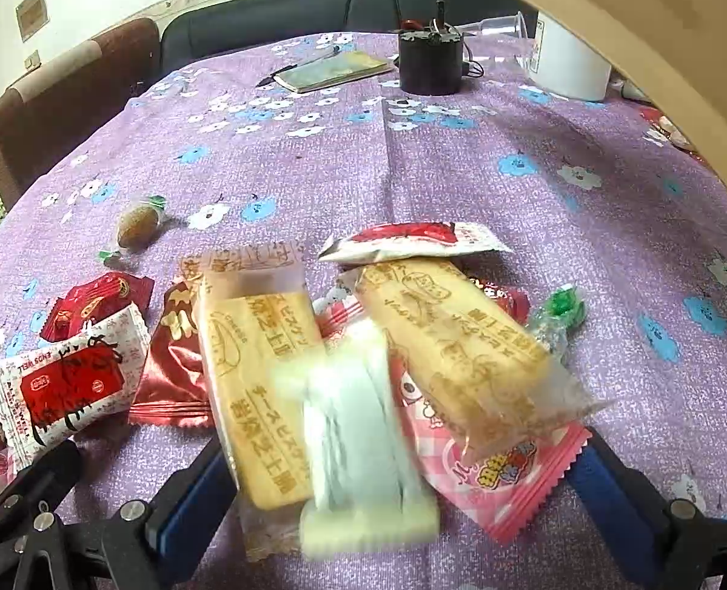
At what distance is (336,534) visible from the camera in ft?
0.269

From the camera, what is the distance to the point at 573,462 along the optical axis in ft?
0.292

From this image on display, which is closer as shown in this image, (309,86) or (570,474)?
(570,474)

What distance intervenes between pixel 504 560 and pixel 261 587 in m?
0.073

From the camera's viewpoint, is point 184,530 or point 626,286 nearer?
point 184,530

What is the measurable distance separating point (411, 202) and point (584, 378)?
119 mm

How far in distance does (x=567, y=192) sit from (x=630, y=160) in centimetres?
9.6

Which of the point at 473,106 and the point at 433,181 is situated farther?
the point at 473,106

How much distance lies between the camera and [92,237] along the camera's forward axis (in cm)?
20.9

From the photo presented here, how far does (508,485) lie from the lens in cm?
8.3

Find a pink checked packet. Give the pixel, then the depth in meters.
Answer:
(508,476), 0.083 meters

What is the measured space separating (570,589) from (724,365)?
0.118 metres

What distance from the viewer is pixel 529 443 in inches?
3.34

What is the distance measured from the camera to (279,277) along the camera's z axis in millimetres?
122

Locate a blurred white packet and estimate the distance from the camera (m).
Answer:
(361, 439), 0.090 m

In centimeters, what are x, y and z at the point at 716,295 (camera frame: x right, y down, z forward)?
(17.9, -0.4, 12.6)

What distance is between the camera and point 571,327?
123 millimetres

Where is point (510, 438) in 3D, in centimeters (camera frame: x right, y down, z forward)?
(3.6, 3.6, 8.3)

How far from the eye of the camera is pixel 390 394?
0.315 feet
